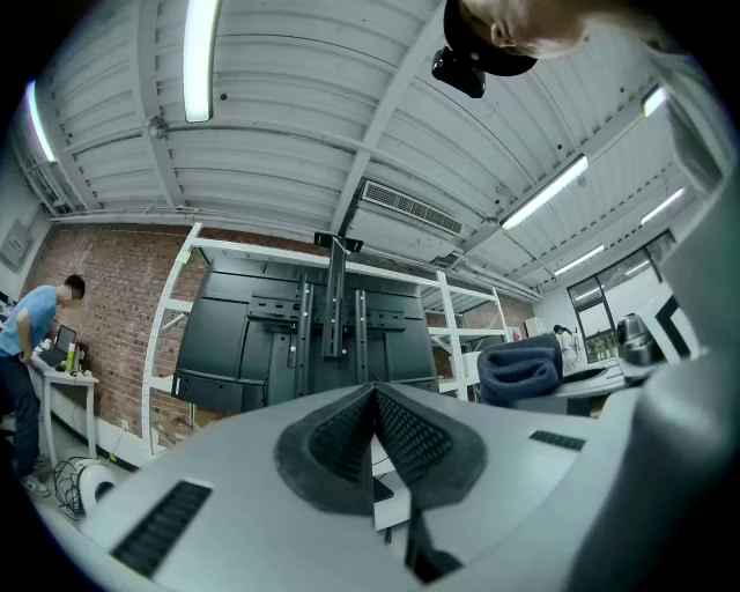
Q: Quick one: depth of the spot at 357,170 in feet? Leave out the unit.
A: 4.4
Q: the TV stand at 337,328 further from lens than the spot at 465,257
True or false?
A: False
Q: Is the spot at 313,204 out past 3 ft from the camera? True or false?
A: True
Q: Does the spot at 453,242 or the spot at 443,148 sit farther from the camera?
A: spot at 453,242
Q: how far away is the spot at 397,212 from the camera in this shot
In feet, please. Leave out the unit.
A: 5.5
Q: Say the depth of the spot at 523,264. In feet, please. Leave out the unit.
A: 9.4
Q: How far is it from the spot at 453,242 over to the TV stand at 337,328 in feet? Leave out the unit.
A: 7.0
